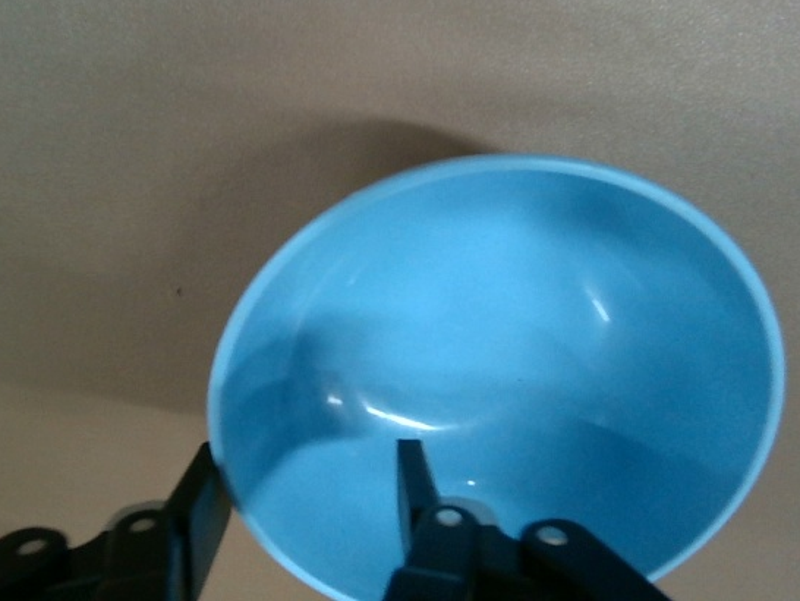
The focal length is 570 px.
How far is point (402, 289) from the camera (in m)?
0.175
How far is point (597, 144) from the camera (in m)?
0.164
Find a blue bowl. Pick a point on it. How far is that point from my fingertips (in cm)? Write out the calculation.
Where the fingertips would meet: at (313, 470), depth ≈ 16.4 cm
Blue bowl: at (538, 315), depth ≈ 17.6 cm
Ahead = object depth − fingertip depth = 17.6 − 16.4 = 1.2 cm
Right of the fingertips ≈ 6.9 cm
Down from the fingertips ≈ -4.4 cm
Distance = √(ahead² + right² + down²) = √(1.2² + 6.9² + (-4.4)²) = 8.3 cm
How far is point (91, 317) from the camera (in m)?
0.187
